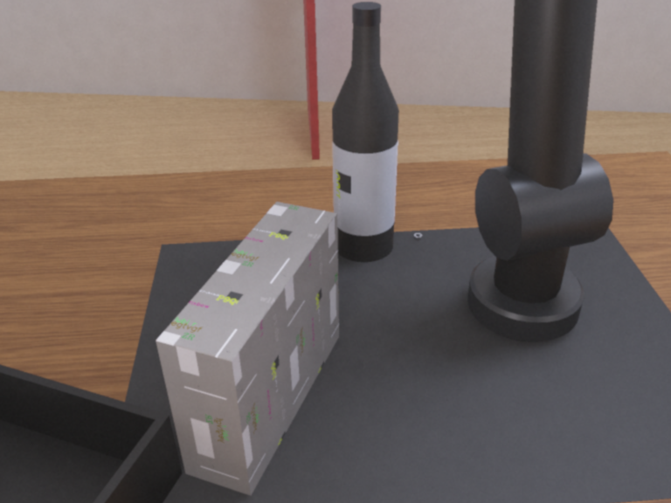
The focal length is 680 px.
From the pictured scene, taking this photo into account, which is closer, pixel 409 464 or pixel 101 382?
pixel 409 464

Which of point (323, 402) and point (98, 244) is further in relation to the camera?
point (98, 244)

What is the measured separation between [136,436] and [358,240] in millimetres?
361

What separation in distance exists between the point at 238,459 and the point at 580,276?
47.7 cm

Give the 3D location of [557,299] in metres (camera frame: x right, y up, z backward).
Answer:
(0.238, -0.051, -0.725)

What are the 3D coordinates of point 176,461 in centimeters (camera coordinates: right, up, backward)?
(-13.5, -17.9, -57.9)

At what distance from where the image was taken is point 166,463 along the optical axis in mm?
562

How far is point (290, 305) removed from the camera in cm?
57.1

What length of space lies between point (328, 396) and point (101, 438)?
21.0 centimetres

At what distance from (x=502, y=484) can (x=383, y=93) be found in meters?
0.411

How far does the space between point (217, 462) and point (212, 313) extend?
0.434 feet

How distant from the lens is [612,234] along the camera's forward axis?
88.5 cm

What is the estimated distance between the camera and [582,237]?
2.206 ft

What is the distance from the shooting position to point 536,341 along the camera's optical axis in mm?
716

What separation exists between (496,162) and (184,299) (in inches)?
21.11

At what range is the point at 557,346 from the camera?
2.348 ft

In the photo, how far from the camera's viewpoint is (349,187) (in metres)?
0.786

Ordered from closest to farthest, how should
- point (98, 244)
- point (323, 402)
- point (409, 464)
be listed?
point (409, 464), point (323, 402), point (98, 244)

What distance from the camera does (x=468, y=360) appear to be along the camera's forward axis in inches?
27.59

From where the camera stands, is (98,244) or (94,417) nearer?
(94,417)

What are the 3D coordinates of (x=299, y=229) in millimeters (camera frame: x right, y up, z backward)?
(-33, 20, -619)

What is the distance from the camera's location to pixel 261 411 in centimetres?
55.7

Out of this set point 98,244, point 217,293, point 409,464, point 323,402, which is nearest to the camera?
point 217,293
